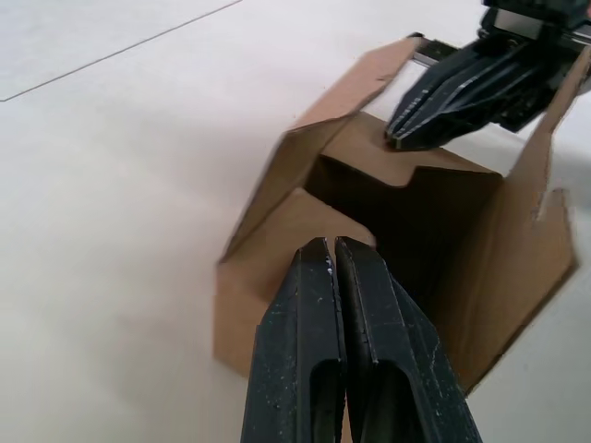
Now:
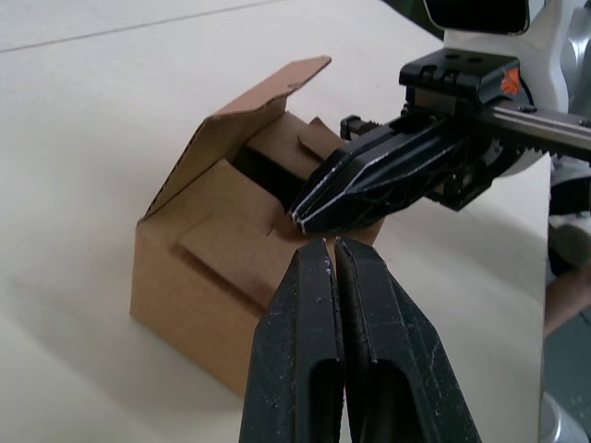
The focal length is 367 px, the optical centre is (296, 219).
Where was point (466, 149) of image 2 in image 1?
moved
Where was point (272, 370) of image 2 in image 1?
on the gripper
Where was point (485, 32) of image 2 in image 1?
out of view
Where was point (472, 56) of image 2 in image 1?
out of view
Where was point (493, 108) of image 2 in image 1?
moved
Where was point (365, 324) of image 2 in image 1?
on the gripper
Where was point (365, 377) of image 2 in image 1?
on the gripper
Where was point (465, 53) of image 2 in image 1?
out of view
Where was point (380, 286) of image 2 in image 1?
on the gripper
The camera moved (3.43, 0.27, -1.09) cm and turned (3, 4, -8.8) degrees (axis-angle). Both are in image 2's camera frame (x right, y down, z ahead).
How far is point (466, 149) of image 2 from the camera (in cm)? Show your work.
Match in image 1: it moved, so can't triangulate
Estimated depth: about 14.0 cm
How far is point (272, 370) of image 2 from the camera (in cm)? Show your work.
Match in image 1: it moves with the camera, so can't triangulate
Estimated depth: about 5.7 cm
